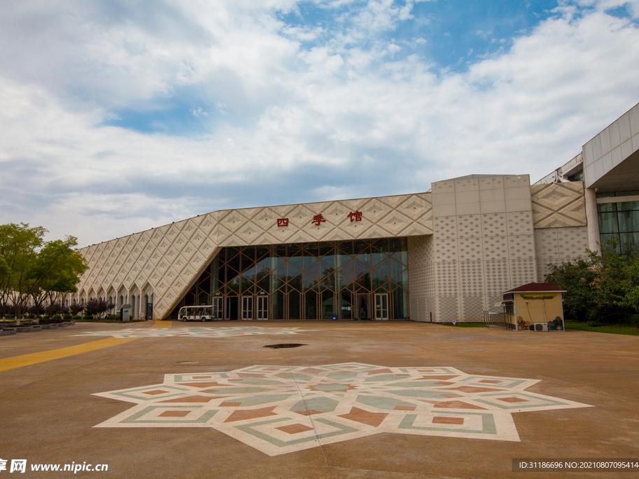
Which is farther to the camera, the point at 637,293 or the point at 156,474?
the point at 637,293

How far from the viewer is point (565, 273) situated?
2690 cm

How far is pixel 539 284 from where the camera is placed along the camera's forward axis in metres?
22.1

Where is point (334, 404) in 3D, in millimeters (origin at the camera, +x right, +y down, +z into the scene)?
(222, 2372, 5976)

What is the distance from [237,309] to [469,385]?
116 feet

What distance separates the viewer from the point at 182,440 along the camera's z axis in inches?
176

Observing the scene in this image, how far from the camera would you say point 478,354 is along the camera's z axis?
11863 mm

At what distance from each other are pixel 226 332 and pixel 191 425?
59.1 ft

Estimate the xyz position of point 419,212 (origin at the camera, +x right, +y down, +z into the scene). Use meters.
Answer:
(7.72, -2.12, 32.23)

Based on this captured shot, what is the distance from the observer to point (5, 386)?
7569 mm

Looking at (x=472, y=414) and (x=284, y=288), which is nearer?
(x=472, y=414)

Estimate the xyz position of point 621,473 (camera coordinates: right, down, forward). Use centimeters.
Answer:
(257, 200, 354)

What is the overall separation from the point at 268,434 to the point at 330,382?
124 inches

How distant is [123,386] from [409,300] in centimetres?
3118

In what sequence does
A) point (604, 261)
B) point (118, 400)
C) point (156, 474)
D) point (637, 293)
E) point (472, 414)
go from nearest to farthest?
1. point (156, 474)
2. point (472, 414)
3. point (118, 400)
4. point (637, 293)
5. point (604, 261)

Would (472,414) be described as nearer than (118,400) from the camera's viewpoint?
Yes

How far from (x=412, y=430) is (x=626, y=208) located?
3199 cm

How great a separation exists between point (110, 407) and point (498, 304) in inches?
1105

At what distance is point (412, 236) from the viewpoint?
35.3 meters

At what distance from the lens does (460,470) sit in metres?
3.59

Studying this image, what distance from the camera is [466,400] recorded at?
6.11m

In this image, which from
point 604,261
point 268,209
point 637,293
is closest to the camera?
point 637,293

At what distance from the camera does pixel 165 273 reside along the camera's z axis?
41111mm
